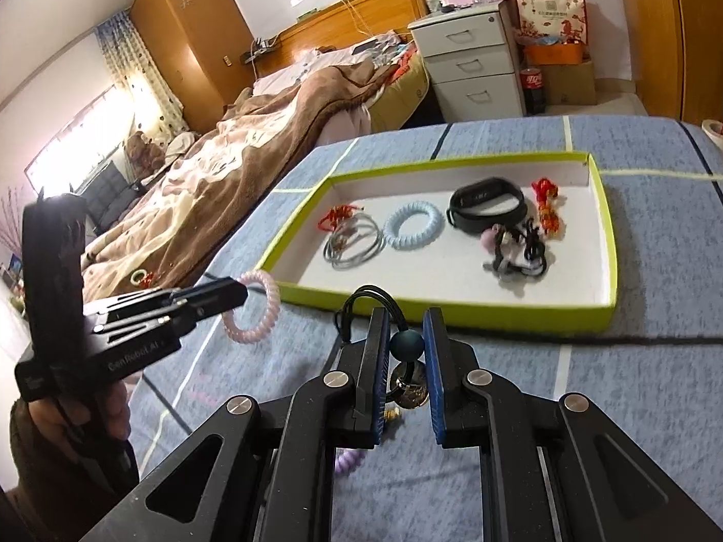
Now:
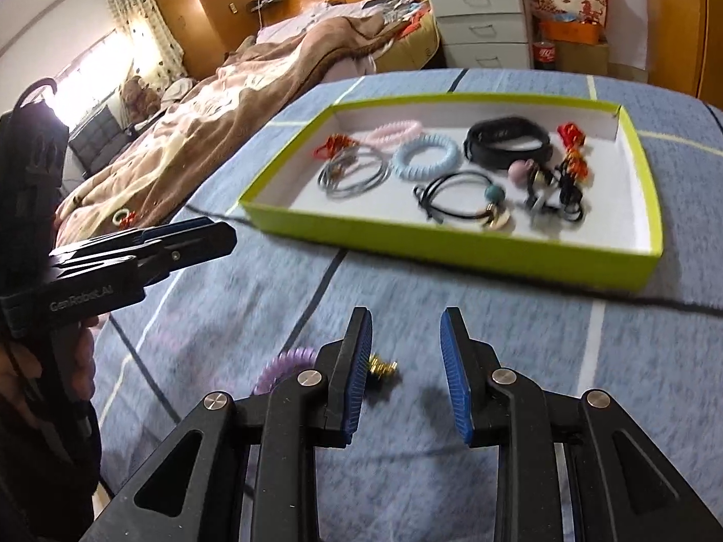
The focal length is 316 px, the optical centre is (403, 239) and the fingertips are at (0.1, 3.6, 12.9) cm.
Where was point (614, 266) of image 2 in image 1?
[575, 314]
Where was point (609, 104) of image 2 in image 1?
[579, 152]
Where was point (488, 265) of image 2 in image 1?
[467, 322]
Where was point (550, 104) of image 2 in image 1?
[525, 161]
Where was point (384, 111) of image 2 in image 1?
[377, 181]
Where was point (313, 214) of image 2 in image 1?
[323, 284]
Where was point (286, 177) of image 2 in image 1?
[296, 247]
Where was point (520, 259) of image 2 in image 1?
[491, 315]
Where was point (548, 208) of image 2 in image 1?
[512, 267]
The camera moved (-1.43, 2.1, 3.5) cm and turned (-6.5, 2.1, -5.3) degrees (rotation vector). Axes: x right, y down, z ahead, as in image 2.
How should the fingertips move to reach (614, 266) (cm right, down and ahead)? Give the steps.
Match in image 1: (575, 314)
Lens distortion: too large to triangulate
Depth by eye ≈ 12.3 cm
Right of the camera ≈ 9.9 cm
Down from the camera ≈ 1.3 cm
From the fingertips = (right, down, depth) − fingertips = (9.9, 1.3, 12.3) − (0.1, 3.6, 12.9) = (9.8, -2.3, -0.6) cm
If I closed now, would that point be between the fingertips? no
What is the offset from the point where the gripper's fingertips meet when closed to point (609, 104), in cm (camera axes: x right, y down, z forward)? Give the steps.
Match in image 1: (579, 152)
Lens distortion: too large to triangulate
Depth by eye ≈ 19.1 cm
Right of the camera ≈ 16.1 cm
Down from the camera ≈ -10.5 cm
From the fingertips = (right, down, depth) − fingertips = (16.1, -10.5, 19.1) − (0.1, 3.6, 12.9) = (16.0, -14.1, 6.2) cm
If I closed now, would that point be between the fingertips? no
